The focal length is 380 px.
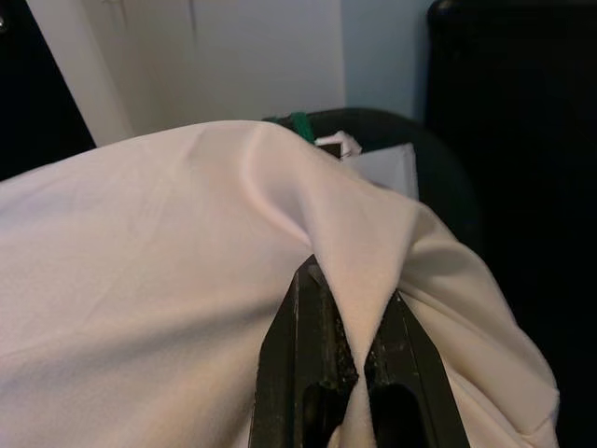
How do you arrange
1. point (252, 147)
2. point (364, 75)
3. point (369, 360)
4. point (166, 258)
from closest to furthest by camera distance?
point (369, 360)
point (166, 258)
point (252, 147)
point (364, 75)

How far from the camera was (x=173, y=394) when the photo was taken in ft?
0.258

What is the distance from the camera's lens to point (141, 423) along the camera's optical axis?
0.074 m

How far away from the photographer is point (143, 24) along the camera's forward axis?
0.800 metres

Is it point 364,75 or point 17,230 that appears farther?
point 364,75

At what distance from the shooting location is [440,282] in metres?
0.119

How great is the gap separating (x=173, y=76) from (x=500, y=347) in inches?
33.77

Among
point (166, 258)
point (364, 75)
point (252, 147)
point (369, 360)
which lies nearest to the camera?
point (369, 360)

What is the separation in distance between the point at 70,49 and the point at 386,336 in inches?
46.21

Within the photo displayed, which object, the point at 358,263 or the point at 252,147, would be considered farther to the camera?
the point at 252,147

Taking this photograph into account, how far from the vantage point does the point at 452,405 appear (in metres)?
0.063

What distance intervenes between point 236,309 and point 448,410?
0.052 meters

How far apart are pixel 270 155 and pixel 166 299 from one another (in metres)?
0.062

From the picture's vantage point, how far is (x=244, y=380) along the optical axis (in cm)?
8.0

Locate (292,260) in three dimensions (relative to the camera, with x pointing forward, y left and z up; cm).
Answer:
(10.6, 0.2, -1.1)

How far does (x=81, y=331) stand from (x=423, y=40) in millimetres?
476

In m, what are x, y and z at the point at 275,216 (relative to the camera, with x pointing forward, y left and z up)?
(0.120, 0.007, 0.001)

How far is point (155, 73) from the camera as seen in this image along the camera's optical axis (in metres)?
0.846

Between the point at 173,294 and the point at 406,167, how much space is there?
0.862 feet

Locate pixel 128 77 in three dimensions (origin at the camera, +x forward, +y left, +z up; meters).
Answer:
(0.902, 0.407, 0.344)

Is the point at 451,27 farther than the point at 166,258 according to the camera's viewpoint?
Yes

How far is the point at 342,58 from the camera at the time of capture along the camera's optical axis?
444mm

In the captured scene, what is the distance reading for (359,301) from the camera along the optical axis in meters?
0.076
